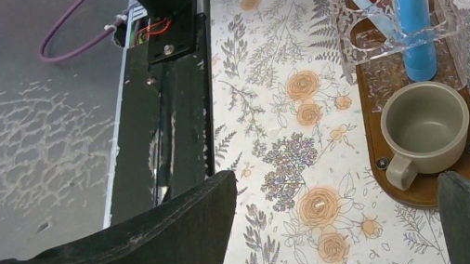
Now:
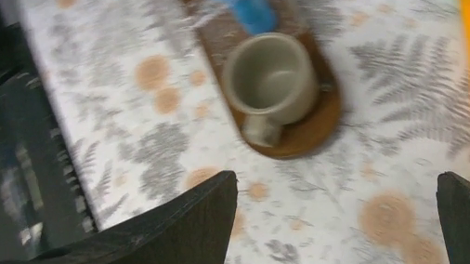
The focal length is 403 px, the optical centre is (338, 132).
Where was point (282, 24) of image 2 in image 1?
[442, 77]
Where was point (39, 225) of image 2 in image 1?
[165, 188]
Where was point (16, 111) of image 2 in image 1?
[179, 84]
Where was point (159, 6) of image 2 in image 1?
[326, 29]
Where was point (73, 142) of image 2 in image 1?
[216, 126]
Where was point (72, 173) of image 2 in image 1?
[207, 152]
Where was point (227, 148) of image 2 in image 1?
[352, 176]
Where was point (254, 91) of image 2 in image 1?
[402, 132]
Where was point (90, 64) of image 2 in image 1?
[250, 63]
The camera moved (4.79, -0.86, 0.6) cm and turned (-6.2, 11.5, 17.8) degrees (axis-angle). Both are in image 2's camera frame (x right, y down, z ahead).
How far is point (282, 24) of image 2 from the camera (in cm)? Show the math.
Match in image 1: (442, 77)
Lens distortion: small
With the camera's turn undone = (442, 77) rotated by (6.2, -11.5, -17.8) degrees = (333, 17)
Disparity in x = 333 - 282 = 51 px
Pixels from centre = 333 - 338 = -5 px
Depth = (focal length · move right - pixels from centre · move ahead) / disparity = (403 · 4.79 - (-5) · 0.6) / 51 = (1930.37 - (-3)) / 51 = 1933.37 / 51 = 37.9 cm
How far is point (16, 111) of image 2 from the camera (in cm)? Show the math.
Match in image 1: (179, 84)
Lens distortion: too large to triangulate
Depth by eye ≈ 44.6 cm
